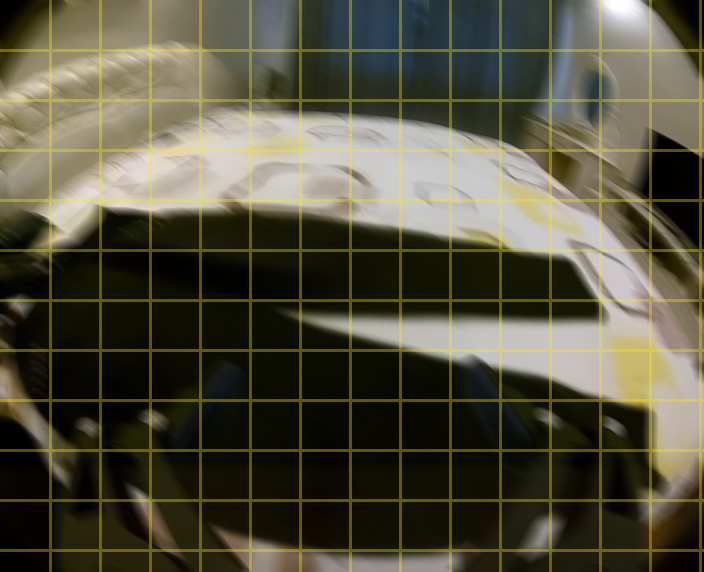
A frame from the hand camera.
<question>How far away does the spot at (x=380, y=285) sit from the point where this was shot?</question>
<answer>285 millimeters</answer>
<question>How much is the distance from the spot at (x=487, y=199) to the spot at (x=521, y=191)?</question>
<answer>211 millimeters</answer>
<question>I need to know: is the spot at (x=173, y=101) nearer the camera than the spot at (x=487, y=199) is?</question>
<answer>Nope</answer>
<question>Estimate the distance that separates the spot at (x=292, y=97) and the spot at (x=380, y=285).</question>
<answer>3038 millimeters</answer>
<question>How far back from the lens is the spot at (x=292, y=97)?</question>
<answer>2405 millimeters</answer>
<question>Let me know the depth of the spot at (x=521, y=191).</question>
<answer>620 millimeters</answer>
